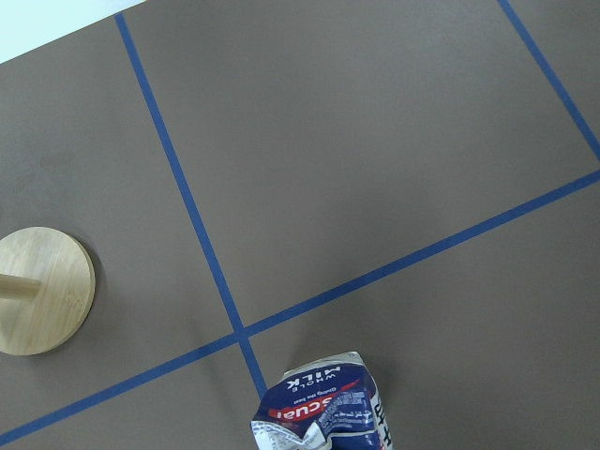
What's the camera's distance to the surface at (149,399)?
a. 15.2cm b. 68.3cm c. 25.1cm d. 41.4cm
d. 41.4cm
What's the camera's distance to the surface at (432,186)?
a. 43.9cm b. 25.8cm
a. 43.9cm
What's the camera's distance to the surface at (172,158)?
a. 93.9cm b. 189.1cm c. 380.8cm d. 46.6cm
d. 46.6cm
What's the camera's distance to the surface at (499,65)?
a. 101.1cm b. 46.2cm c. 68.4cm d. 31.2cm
b. 46.2cm
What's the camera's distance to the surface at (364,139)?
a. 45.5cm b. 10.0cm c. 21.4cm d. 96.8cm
a. 45.5cm
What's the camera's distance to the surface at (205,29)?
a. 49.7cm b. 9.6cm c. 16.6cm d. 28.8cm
a. 49.7cm
